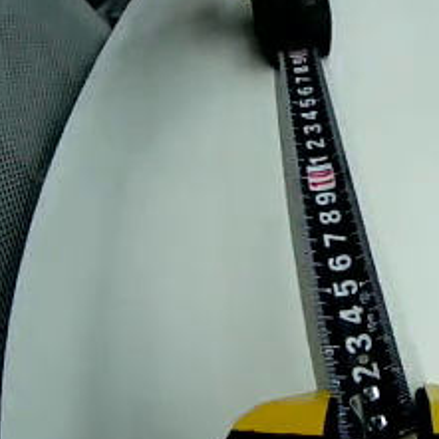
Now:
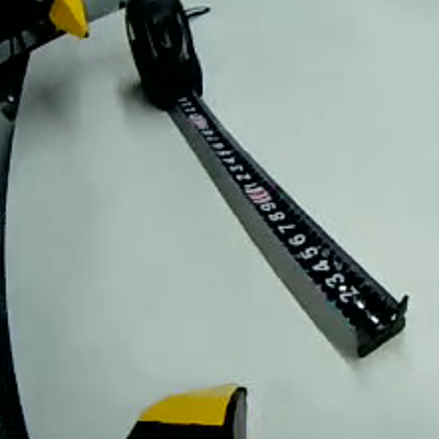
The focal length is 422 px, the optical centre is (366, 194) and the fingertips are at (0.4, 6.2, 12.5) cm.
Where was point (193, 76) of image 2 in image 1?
[319, 26]
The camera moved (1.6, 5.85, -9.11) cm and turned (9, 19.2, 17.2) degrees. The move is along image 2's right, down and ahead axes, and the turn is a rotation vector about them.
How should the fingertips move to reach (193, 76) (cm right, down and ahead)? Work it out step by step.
Match in image 1: (319, 26)
Lens distortion: too large to triangulate
Estimated depth ≈ 29.9 cm
Right of the camera ≈ -13.4 cm
Down from the camera ≈ -9.1 cm
Offset = (right, down, depth) - fingertips = (-13.4, -9.1, 29.9) - (0.4, 6.2, 12.5) = (-13.8, -15.3, 17.4) cm
Would closing now pinch that exact spot? no
